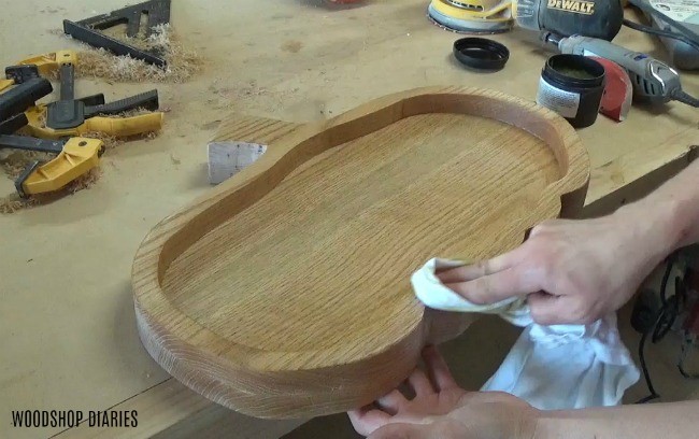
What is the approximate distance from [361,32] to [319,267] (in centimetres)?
62

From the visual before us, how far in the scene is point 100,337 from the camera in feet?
2.02

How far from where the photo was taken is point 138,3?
3.85ft

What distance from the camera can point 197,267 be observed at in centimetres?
64

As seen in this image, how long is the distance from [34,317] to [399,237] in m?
0.35

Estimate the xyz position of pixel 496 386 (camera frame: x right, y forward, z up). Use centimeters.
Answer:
(14, 68, -16)

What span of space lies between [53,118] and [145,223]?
219 millimetres

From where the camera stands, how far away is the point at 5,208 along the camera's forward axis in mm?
745

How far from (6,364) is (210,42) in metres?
0.65

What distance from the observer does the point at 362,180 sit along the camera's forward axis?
759mm

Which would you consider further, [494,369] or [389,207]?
[494,369]

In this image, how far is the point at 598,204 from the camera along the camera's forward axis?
0.84 m

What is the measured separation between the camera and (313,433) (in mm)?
1121

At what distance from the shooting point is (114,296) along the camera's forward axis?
65 cm

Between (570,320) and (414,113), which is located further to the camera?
(414,113)

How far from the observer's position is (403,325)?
0.58 m

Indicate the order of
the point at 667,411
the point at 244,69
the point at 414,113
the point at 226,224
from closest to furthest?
the point at 667,411 → the point at 226,224 → the point at 414,113 → the point at 244,69

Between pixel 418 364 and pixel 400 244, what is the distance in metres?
0.12

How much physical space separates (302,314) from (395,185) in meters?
0.21

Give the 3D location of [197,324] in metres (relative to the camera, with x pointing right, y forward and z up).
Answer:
(-0.12, 0.56, -0.08)

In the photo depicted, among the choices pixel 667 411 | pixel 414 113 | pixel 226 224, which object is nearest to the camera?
pixel 667 411

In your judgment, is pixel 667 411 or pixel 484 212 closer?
pixel 667 411

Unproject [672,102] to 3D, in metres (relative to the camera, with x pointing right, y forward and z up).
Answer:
(0.47, 1.02, 0.17)
